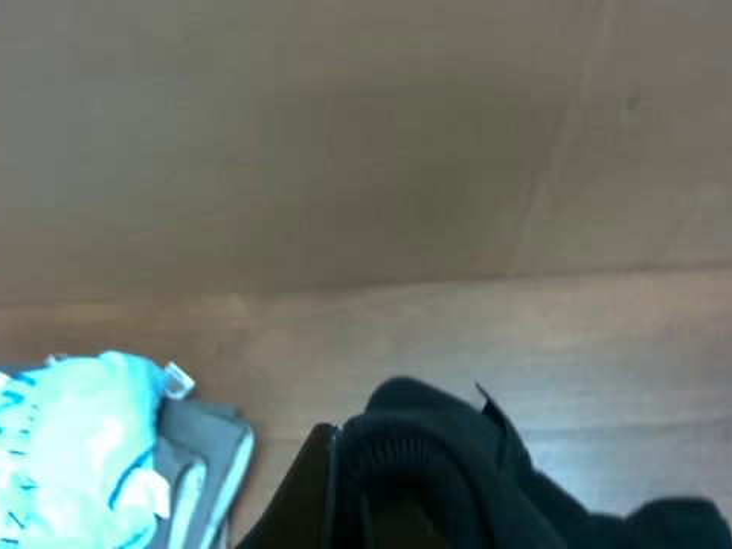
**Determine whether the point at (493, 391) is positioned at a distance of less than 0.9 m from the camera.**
Yes

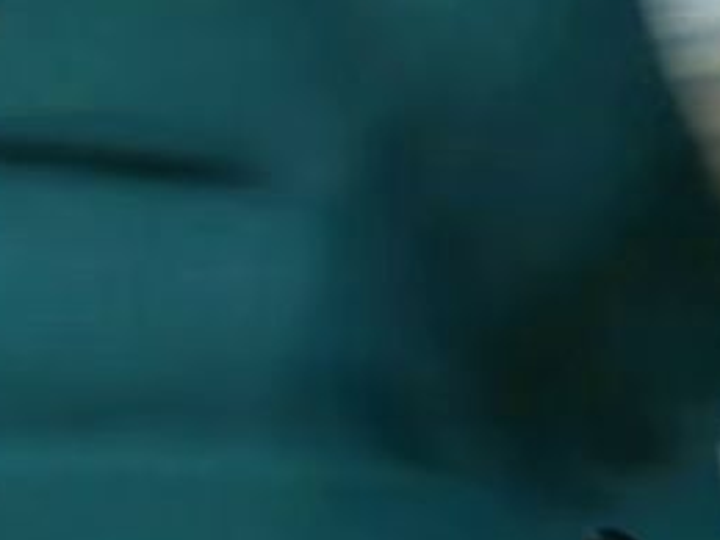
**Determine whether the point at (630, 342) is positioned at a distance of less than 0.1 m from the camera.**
No

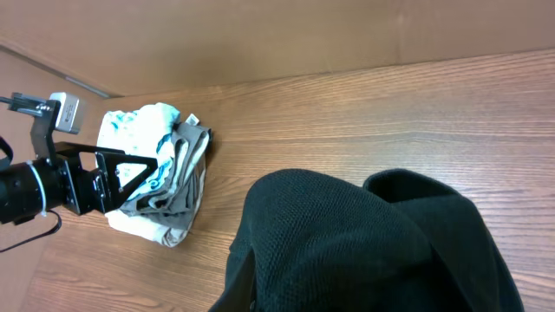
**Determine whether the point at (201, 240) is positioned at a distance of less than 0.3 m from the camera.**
No

